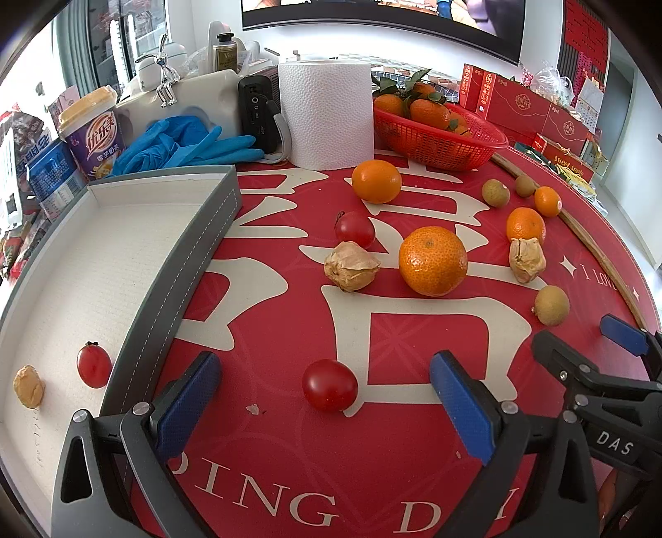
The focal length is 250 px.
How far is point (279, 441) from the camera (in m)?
0.093
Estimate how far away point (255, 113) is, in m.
0.196
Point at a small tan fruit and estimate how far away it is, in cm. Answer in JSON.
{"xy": [495, 193], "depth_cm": 17.6}
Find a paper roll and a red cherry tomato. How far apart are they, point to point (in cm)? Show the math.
Paper roll: pixel (325, 96), depth ≈ 15.8 cm
Red cherry tomato: pixel (329, 383), depth ≈ 9.2 cm
Offset in the image plane ≈ 18.2 cm
Depth offset = 15.8 - 9.2 = 6.6 cm
Straight-line distance = sqrt(offset in the image plane^2 + depth offset^2) = sqrt(18.2^2 + 6.6^2) = 19.4 cm
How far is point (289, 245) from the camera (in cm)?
15.8
